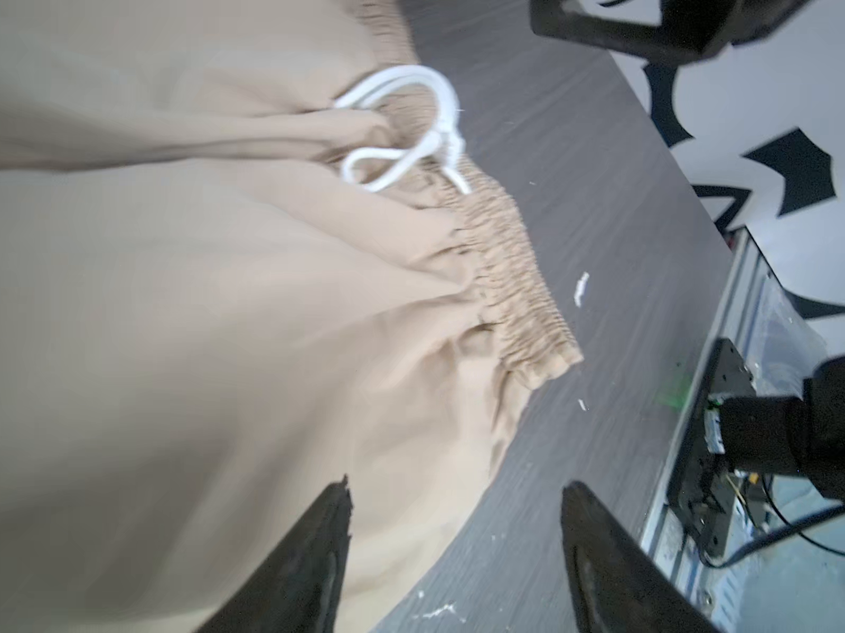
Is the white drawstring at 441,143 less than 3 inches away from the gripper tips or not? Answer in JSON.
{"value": false}
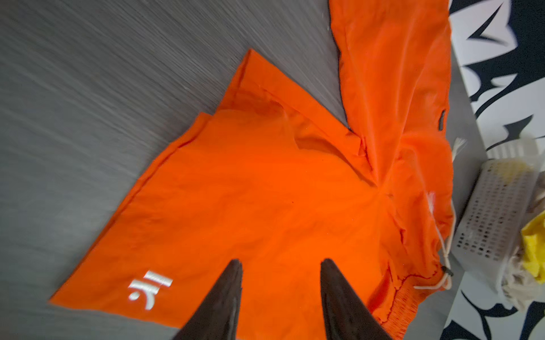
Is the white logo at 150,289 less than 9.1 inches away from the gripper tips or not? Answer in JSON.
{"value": true}
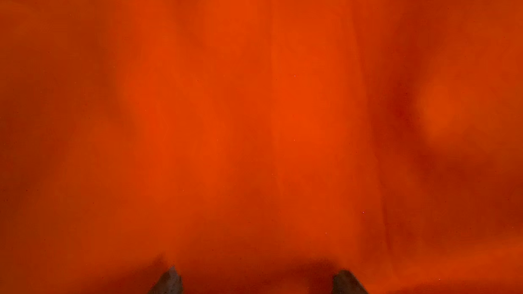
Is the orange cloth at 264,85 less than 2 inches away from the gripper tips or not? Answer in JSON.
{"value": false}
